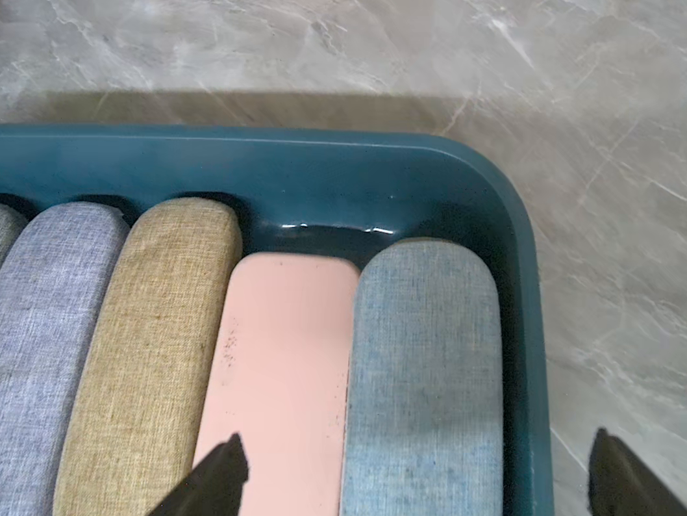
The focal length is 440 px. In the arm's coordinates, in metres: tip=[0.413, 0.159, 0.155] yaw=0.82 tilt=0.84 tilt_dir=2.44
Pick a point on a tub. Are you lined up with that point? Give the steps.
Tub: pixel (165, 142)
Going straight down, the gripper lands at: (419, 443)
Error right in the image: about -0.121 m
Error up in the image: about 0.118 m
Image right, in the arm's axes = (cos(yaw), sin(yaw)) = (cos(0.82), sin(0.82)) = (0.682, 0.731)
Image up, in the arm's axes = (-sin(yaw), cos(yaw)) = (-0.731, 0.682)
Move = error right * image right + error up * image up = -0.121 * (0.682, 0.731) + 0.118 * (-0.731, 0.682) = (-0.169, -0.008) m
Goal = tip + move = (0.413, 0.159) + (-0.169, -0.008) = (0.244, 0.151) m
Distance to move = sqrt((-0.169)^2 + (-0.008)^2) = 0.169 m
Lined up (within 0.02 m)? 0.169 >= 0.02, so no
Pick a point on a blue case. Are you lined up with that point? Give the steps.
Blue case: pixel (425, 362)
Going straight down, the gripper lands at: (419, 443)
Error right in the image: about 0.002 m
Error up in the image: about 0.025 m
Image right, in the arm's axes = (cos(yaw), sin(yaw)) = (cos(0.82), sin(0.82)) = (0.682, 0.731)
Image up, in the arm's axes = (-sin(yaw), cos(yaw)) = (-0.731, 0.682)
Move = error right * image right + error up * image up = 0.002 * (0.682, 0.731) + 0.025 * (-0.731, 0.682) = (-0.017, 0.019) m
Goal = tip + move = (0.413, 0.159) + (-0.017, 0.019) = (0.396, 0.178) m
Distance to move = sqrt((-0.017)^2 + 0.019^2) = 0.025 m
Lined up (within 0.02 m)? 0.025 >= 0.02, so no
